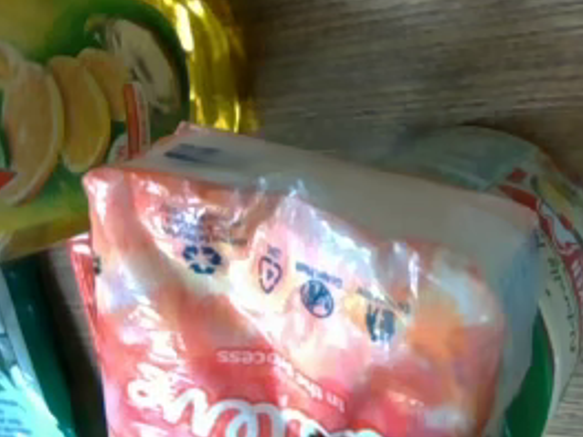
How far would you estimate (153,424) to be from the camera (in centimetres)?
9.7

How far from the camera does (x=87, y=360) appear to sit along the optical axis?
0.290 metres

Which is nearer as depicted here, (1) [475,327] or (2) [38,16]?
(1) [475,327]

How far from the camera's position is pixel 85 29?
17.2cm

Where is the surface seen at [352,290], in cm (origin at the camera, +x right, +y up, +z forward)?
(0.7, -0.8, 7.9)

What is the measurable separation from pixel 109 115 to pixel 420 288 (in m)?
0.118

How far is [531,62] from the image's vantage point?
163mm

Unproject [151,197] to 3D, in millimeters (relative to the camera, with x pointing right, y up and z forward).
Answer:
(-16, 2, 88)

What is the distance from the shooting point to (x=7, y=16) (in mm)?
159

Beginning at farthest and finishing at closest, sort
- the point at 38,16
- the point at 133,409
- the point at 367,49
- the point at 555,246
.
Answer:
the point at 367,49 > the point at 38,16 > the point at 555,246 > the point at 133,409

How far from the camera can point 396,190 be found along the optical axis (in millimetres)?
86

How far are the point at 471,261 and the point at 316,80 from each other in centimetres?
12.9

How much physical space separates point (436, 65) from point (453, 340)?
0.380 ft

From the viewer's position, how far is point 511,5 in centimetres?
16.2

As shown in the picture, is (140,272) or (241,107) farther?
(241,107)

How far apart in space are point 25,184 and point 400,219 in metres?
0.103

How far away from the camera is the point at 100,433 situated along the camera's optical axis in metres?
0.298
